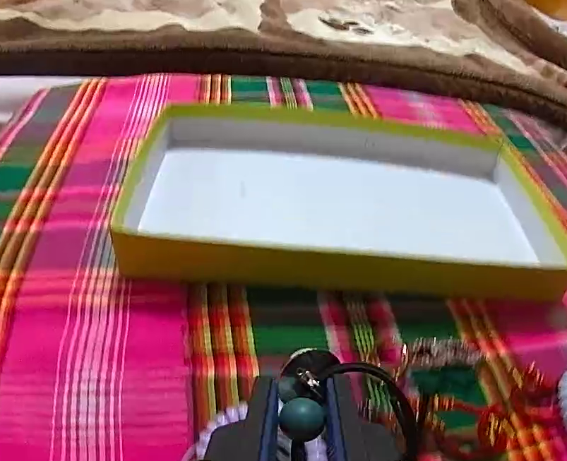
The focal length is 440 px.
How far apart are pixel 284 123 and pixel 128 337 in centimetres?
19.5

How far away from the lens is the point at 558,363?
8.21 inches

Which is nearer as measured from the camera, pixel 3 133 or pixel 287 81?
pixel 3 133

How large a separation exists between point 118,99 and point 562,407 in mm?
418

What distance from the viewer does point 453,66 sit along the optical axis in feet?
1.950

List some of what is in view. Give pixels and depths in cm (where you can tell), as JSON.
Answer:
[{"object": "yellow-rimmed tray", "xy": [349, 272], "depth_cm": 21.8}, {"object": "teal bead", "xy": [301, 418], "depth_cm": 10.8}, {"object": "plaid cloth", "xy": [24, 356], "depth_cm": 17.8}, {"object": "black cord", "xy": [395, 399]}]

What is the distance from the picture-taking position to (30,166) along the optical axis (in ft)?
0.955

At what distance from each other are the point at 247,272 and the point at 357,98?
0.897 feet

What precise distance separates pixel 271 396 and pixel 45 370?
0.438 ft

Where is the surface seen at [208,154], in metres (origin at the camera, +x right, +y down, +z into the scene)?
(-0.055, -0.057, 0.316)

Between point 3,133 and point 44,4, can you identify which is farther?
point 44,4

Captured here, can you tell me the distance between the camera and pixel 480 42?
101.1 centimetres

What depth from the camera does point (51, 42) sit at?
51.6 cm

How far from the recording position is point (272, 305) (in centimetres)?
22.0

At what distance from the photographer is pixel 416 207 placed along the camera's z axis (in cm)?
29.8

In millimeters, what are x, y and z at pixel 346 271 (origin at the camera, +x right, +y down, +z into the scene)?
(32, 21, 217)

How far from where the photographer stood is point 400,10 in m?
1.157

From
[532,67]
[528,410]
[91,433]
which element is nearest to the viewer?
[91,433]
